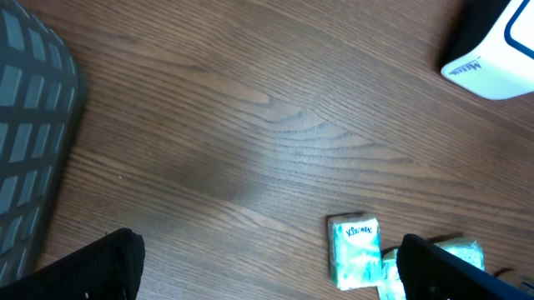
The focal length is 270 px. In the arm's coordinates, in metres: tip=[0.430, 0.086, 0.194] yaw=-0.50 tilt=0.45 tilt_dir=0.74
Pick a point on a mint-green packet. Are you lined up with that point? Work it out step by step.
Mint-green packet: at (353, 228)
Going straight down, the gripper lands at: (238, 175)
Error right in the image ~ 0.120 m
Error up in the image ~ -0.054 m
Image right, in the arm's axes = (cos(yaw), sin(yaw)) = (cos(-0.50), sin(-0.50)) = (0.878, -0.479)
Image up, in the arm's axes = (-sin(yaw), cos(yaw)) = (0.479, 0.878)
Move = error right * image right + error up * image up = 0.120 * (0.878, -0.479) + (-0.054) * (0.479, 0.878) = (0.079, -0.105) m
Target = tip + move = (0.430, 0.086) + (0.079, -0.105) = (0.509, -0.019) m
Length of the move = sqrt(0.079**2 + (-0.105)**2) = 0.131 m
Lined up (within 0.02 m)? 0.131 >= 0.02, so no
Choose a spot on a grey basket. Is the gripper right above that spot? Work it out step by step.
Grey basket: at (42, 83)
Going straight down, the gripper lands at: (238, 175)
Error right in the image ~ -0.137 m
Error up in the image ~ 0.075 m
Image right, in the arm's axes = (cos(yaw), sin(yaw)) = (cos(-0.50), sin(-0.50)) = (0.878, -0.479)
Image up, in the arm's axes = (-sin(yaw), cos(yaw)) = (0.479, 0.878)
Move = error right * image right + error up * image up = -0.137 * (0.878, -0.479) + 0.075 * (0.479, 0.878) = (-0.084, 0.131) m
Target = tip + move = (0.430, 0.086) + (-0.084, 0.131) = (0.346, 0.217) m
Length of the move = sqrt((-0.084)**2 + 0.131**2) = 0.156 m
Lined up (within 0.02 m)? 0.156 >= 0.02, so no
